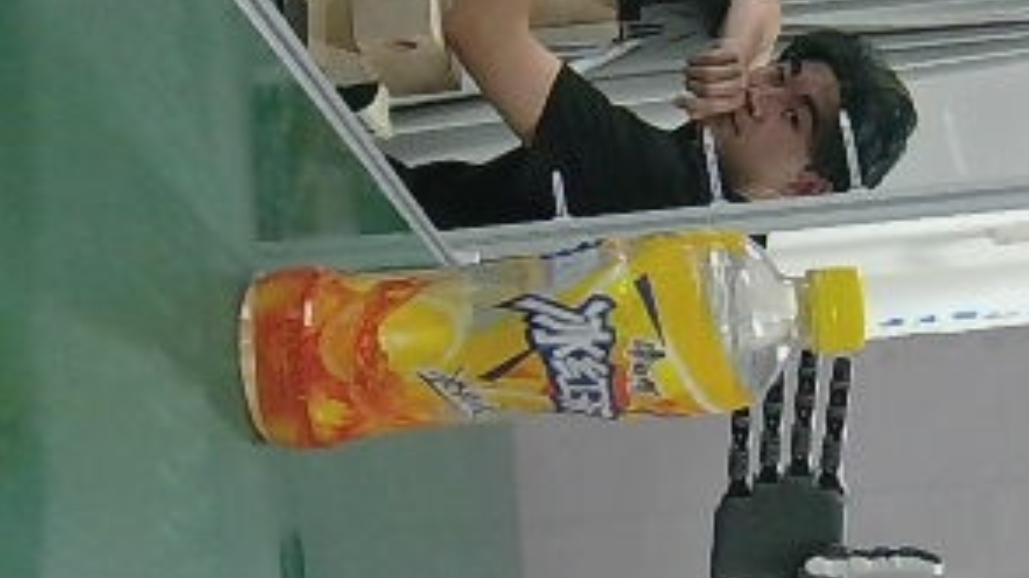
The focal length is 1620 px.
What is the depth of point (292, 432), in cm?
58.7
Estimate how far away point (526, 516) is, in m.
1.701
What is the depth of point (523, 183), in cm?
196.6
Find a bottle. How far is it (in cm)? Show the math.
Position in the image: (652, 324)
Endpoints: (546, 258), (559, 412)
Size in the image = √((559 − 546)² + (412 − 258)²) = 155 px
Actual size ≈ 5.6 cm
Distance from the camera = focal length × actual size / size in the image = 1620 × 5.6 / 155 = 58.5 cm
